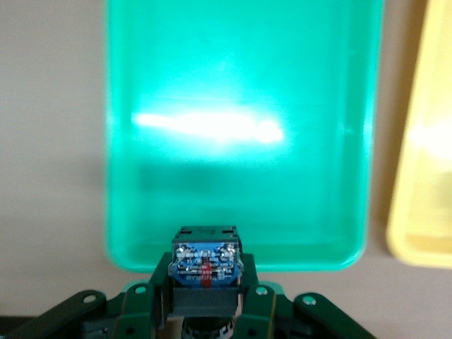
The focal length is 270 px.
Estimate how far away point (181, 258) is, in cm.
13.3
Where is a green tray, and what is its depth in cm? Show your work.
Pixel: (241, 100)
Opposite edges: (107, 135), (371, 135)
Size in the image = 371 - 107 = 264 px
Real size: about 24.9 cm
Depth = focal length * real size / size in the image = 270 * 24.9 / 264 = 25.5 cm
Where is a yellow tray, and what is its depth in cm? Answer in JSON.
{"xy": [419, 229], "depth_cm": 30.3}
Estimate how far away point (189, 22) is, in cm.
26.4
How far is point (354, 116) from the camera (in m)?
0.27
